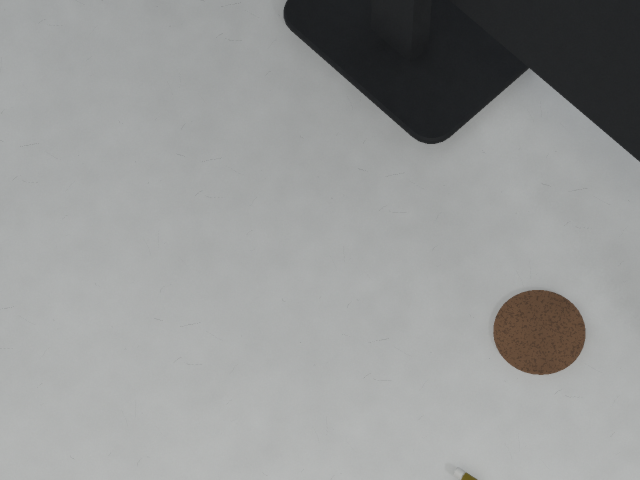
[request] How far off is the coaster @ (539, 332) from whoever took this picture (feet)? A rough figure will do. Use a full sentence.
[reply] Relative to the camera, the coaster @ (539, 332) sits at a depth of 9 ft.
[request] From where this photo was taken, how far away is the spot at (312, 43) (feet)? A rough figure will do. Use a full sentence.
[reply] Relative to the camera, the spot at (312, 43) sits at a depth of 9 ft.
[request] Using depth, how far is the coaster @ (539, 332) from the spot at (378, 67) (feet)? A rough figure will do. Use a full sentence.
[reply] The spot at (378, 67) lies at a distance from the coaster @ (539, 332) of about 1 ft.
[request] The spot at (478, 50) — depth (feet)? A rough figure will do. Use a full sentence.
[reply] From where the picture was taken, the spot at (478, 50) is about 9 ft away.
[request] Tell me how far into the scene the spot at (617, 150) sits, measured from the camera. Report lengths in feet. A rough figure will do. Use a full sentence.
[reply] The spot at (617, 150) lies at roughly 9 ft from the camera.
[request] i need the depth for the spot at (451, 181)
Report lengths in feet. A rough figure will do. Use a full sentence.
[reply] The estimated depth of the spot at (451, 181) from the camera is 9 ft.
